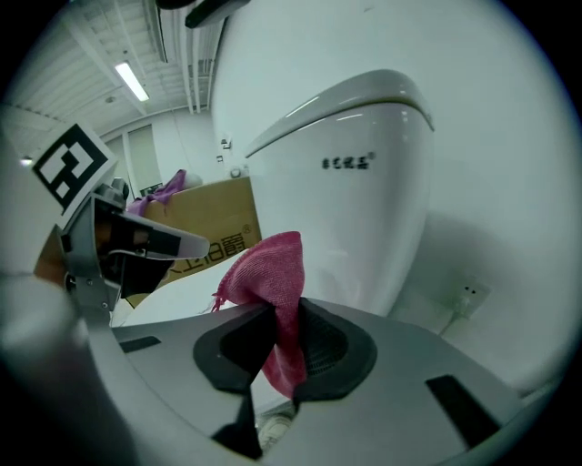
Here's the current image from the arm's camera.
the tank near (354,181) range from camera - 98 millimeters
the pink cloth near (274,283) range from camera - 95 millimeters
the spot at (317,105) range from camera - 94 millimeters
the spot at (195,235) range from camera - 135 millimeters
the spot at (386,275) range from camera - 105 millimeters
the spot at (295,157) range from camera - 150 millimeters
